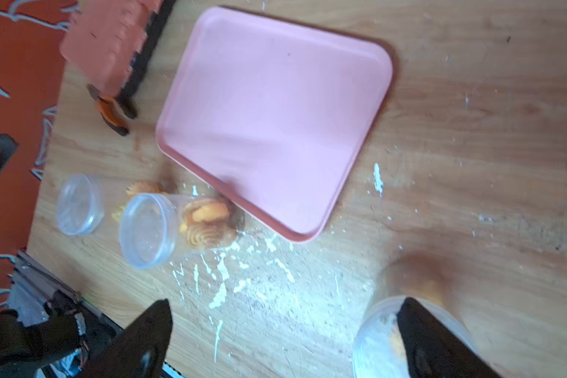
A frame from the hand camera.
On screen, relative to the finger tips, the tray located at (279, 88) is higher.
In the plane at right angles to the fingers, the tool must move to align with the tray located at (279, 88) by 1 cm left and 3 cm up.
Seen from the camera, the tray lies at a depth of 32 cm.
